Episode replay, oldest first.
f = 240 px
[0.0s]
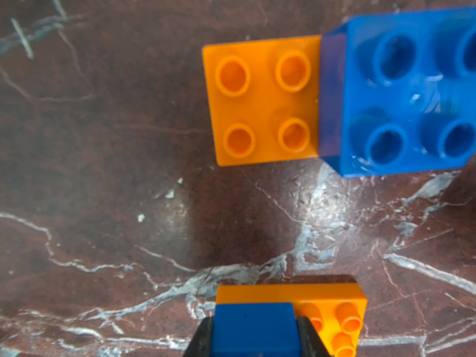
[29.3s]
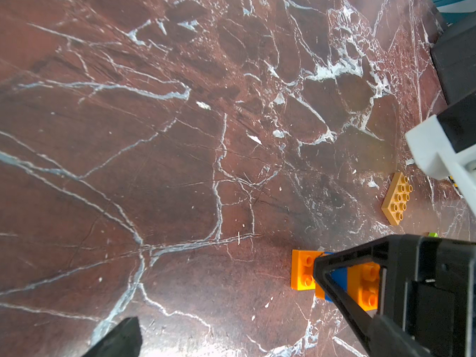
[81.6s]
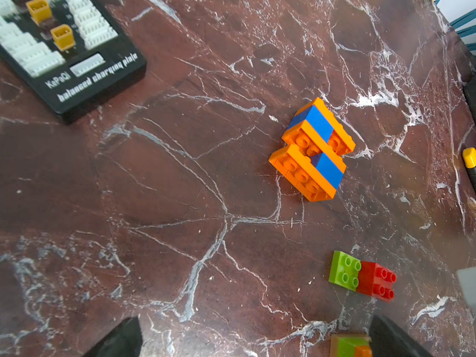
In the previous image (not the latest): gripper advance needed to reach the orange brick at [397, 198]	8 inches.
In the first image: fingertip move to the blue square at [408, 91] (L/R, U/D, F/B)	Right by 1 inch, up by 3 inches and back by 0 inches.
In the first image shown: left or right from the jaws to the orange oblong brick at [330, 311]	Right.
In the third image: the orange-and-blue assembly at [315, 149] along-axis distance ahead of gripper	6 inches.
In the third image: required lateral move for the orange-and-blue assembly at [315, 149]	Right.
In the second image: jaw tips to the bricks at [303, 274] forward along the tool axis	4 inches.
